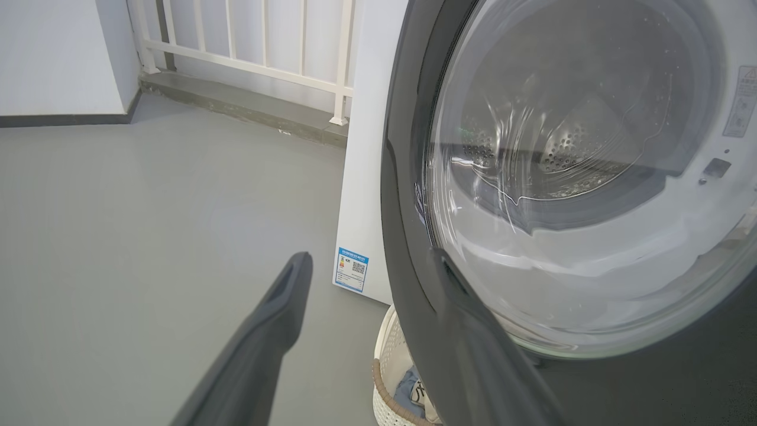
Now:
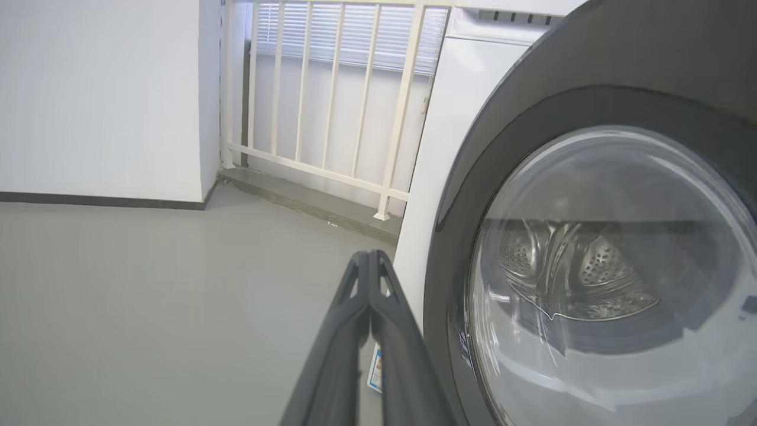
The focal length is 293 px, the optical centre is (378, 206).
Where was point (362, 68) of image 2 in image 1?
out of view
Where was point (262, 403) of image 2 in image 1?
[223, 307]
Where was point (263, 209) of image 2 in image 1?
[202, 119]
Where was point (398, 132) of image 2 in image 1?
[349, 16]
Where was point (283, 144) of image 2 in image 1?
[213, 38]
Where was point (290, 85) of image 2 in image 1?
out of view
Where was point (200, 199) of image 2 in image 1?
[121, 110]
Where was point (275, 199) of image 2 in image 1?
[214, 106]
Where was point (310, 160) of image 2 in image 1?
[248, 56]
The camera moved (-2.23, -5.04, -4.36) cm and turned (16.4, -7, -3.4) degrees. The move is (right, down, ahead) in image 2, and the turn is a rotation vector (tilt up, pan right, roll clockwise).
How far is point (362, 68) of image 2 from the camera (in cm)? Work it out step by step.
Match in image 1: out of view, so can't triangulate
Depth by eye ≈ 119.3 cm
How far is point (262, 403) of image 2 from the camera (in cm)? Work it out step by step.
Match in image 1: (223, 307)
Lens distortion: small
With the camera's turn undone = (223, 307) rotated by (-16.4, 7, 3.4) degrees = (239, 394)
Disparity in x = 239 - 262 = -23 px
Pixels from centre = 239 - 378 = -139 px
Depth = (focal length · move right - pixels from centre · move ahead) / disparity = (293 · (-2.23) - (-139) · (-4.36)) / (-23) = (-653.39 - 606.04) / (-23) = -1259.43 / (-23) = 54.8 cm
